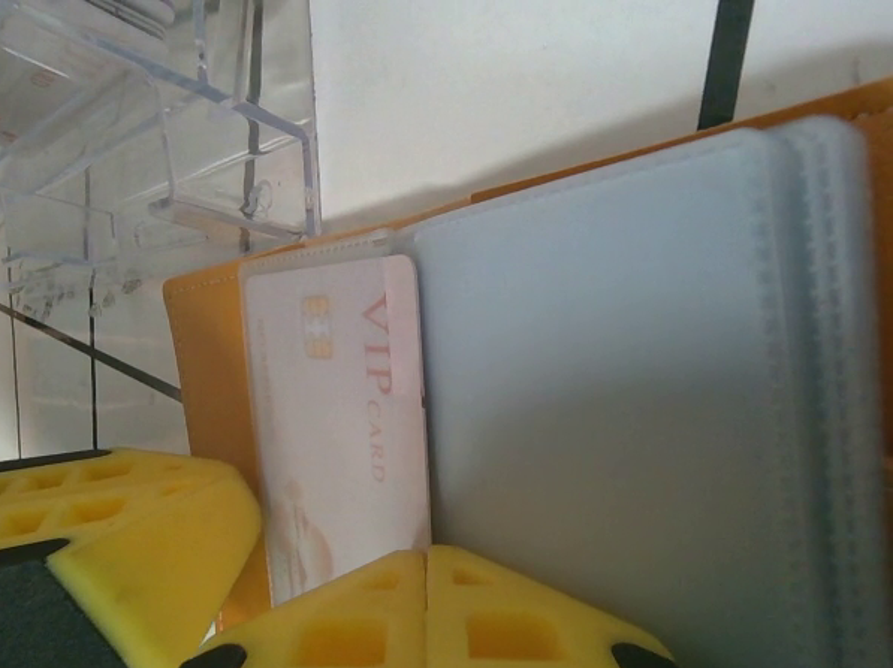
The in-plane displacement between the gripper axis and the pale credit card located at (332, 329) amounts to 1.5cm left and 3.4cm up.
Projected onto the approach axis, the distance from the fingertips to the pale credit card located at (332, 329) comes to 2.2cm.
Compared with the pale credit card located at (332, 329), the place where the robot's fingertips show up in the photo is lower.
